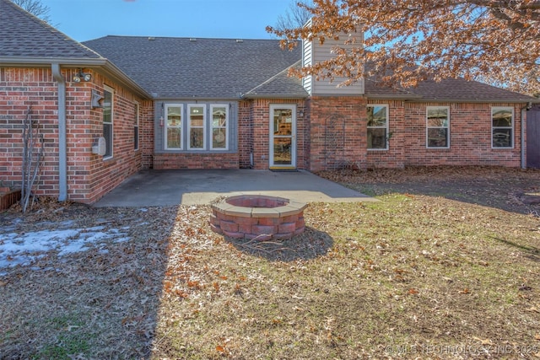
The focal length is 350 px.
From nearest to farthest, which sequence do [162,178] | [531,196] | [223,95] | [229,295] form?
[229,295], [531,196], [162,178], [223,95]

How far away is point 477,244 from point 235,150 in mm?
9514

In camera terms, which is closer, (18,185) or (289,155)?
(18,185)

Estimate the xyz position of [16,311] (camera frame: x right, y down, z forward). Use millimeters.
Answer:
(-1918, 996, 2654)

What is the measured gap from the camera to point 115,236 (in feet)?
15.0

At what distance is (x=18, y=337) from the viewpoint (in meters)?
2.33

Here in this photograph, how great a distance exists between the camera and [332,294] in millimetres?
3064

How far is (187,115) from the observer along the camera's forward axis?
1281 cm

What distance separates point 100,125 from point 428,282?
638 centimetres

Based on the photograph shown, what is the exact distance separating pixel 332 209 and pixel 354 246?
202 cm

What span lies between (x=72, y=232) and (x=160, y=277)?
217 centimetres

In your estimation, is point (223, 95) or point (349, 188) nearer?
point (349, 188)

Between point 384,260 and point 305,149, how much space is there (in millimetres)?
8754

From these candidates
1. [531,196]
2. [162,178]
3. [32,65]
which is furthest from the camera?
[162,178]

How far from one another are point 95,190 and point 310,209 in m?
4.10

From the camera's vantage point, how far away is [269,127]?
41.1 ft

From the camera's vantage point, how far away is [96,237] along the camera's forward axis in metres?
4.54

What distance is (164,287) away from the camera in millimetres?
3094

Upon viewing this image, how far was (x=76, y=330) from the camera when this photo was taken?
244cm

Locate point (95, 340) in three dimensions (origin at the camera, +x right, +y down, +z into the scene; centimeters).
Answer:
(-115, 106, 232)

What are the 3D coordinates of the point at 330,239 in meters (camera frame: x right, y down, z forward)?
(0.79, 0.78, 4.61)

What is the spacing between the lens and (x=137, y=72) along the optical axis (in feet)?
44.6

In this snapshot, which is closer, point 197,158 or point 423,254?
point 423,254
